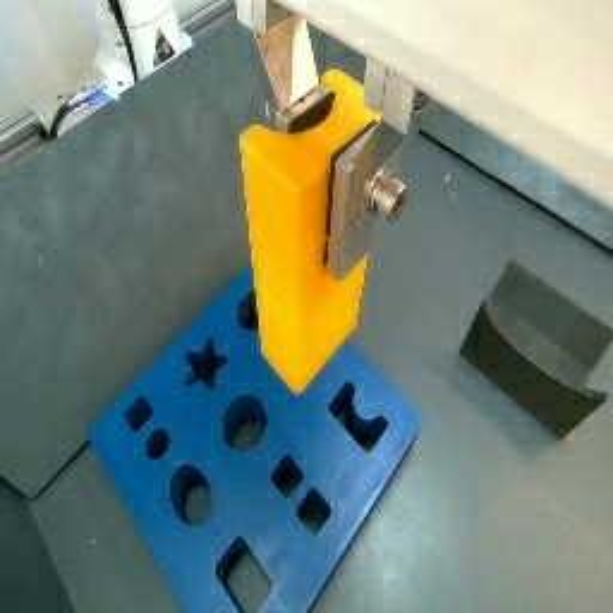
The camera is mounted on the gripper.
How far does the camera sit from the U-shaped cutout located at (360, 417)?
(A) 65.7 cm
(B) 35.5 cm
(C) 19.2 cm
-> (B)
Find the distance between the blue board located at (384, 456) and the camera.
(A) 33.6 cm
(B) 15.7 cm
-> (A)
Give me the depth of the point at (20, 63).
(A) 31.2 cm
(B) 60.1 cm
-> (B)
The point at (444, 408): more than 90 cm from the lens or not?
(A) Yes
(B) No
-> (B)
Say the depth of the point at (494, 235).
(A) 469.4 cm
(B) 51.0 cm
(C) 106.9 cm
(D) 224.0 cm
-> (B)
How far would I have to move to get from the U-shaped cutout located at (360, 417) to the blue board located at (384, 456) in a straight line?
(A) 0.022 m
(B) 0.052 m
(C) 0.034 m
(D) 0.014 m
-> (C)
